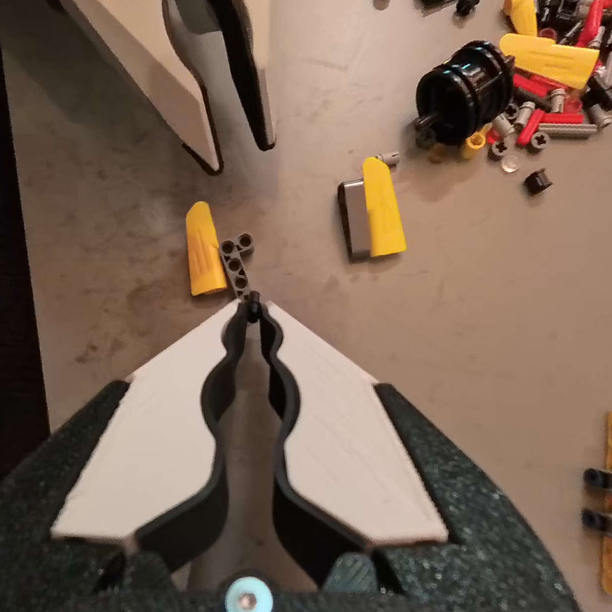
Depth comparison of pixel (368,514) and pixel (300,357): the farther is pixel (300,357).
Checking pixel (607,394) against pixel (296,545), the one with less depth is pixel (296,545).
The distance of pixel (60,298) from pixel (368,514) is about 16.3 centimeters.
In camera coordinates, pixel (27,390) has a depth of 17.0 centimeters.
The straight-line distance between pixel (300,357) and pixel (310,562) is 4.7 centimeters.
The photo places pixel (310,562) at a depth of 7.3 centimeters.
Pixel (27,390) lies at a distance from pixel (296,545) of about 16.0 centimeters.
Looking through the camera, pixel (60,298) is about 16.9 centimeters away.
